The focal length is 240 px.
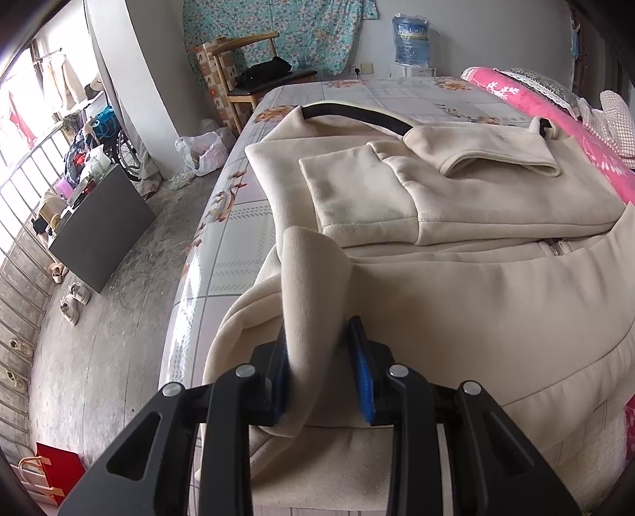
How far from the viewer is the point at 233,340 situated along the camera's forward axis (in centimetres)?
12.3

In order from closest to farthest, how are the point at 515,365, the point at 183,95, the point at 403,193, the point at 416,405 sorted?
the point at 416,405
the point at 515,365
the point at 403,193
the point at 183,95

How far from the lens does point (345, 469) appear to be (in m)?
0.08

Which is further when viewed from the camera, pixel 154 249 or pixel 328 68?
pixel 328 68

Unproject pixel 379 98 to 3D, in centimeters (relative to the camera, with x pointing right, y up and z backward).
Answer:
(11.6, 31.5, -36.6)

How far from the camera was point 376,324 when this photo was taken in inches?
4.67

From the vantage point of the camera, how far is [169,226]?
1046 millimetres

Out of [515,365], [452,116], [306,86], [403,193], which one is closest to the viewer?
[515,365]

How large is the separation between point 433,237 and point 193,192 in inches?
52.70

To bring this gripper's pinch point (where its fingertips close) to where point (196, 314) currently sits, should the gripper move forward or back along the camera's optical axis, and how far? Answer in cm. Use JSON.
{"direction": "forward", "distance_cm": 2.4}

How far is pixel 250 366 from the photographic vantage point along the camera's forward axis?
7.8cm

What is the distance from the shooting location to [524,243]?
0.419ft

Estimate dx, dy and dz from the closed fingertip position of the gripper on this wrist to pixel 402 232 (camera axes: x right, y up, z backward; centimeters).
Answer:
(5.3, 5.6, -1.3)

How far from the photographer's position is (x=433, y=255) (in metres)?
0.13

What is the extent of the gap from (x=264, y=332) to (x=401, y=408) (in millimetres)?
87

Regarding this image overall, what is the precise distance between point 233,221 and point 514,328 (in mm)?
224

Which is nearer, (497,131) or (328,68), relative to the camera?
(497,131)

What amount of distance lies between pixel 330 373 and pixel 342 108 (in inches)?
9.39

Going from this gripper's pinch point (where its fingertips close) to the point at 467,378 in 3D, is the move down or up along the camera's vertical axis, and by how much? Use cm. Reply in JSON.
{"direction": "down", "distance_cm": 2.1}

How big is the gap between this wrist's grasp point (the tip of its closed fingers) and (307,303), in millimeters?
42

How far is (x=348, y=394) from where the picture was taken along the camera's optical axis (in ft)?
0.33

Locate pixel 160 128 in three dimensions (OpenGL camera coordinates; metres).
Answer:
(-0.952, 0.844, -1.075)

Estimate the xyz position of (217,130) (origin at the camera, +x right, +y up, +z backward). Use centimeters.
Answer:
(-65.1, 89.0, -131.9)

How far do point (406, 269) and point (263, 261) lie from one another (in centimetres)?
9.8

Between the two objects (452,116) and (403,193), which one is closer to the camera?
(403,193)

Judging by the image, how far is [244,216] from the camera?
0.671 ft

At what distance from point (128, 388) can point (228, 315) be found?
881 millimetres
